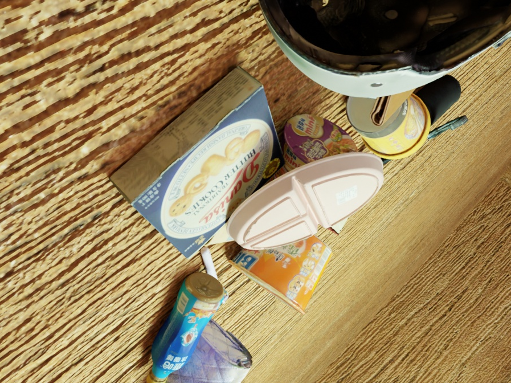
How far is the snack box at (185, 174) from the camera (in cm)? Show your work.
Opposite edges: (133, 207), (264, 90)
Physical size: about 20.3 cm
Size in pixels = sqrt((264 - 133)^2 + (207 - 90)^2) = 176 px
Focal length: about 520 px
Distance = focal length * physical size / size in pixels = 520 * 20.3 / 176 = 60.0 cm
